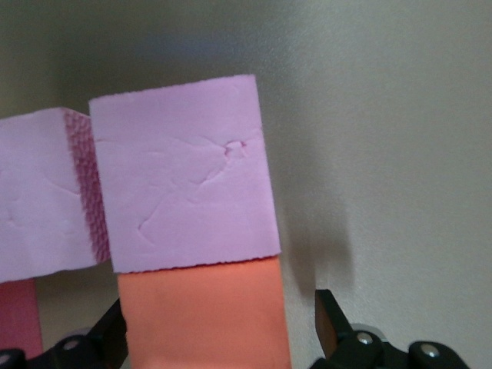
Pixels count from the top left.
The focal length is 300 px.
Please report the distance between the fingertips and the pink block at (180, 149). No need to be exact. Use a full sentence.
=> From the fingertips, the distance to the pink block at (180, 149) comes to 10 cm.
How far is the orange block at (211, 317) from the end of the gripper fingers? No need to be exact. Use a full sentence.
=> The orange block at (211, 317) sits 6 cm from the gripper's fingertips.
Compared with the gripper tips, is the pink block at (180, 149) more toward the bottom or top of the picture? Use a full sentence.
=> The pink block at (180, 149) is closer to the top edge than the gripper tips.
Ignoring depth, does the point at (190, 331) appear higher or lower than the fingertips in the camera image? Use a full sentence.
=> In the camera image, the point at (190, 331) appears lower than the fingertips.
